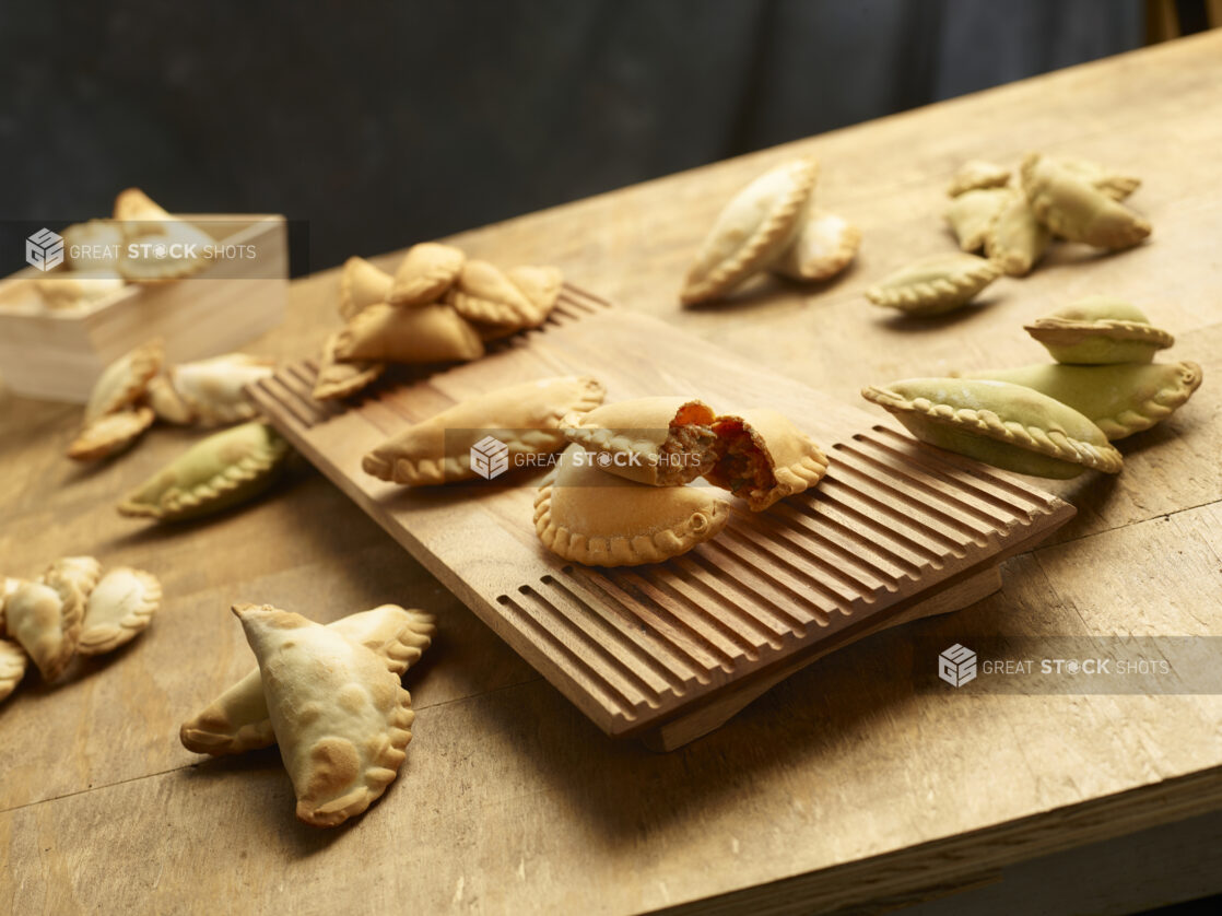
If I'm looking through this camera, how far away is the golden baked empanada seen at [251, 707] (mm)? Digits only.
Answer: 690
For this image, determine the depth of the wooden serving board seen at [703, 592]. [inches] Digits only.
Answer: 26.0
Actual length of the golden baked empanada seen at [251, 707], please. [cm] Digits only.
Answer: 11.6
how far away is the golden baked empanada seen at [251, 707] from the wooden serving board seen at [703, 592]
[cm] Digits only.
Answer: 19.5
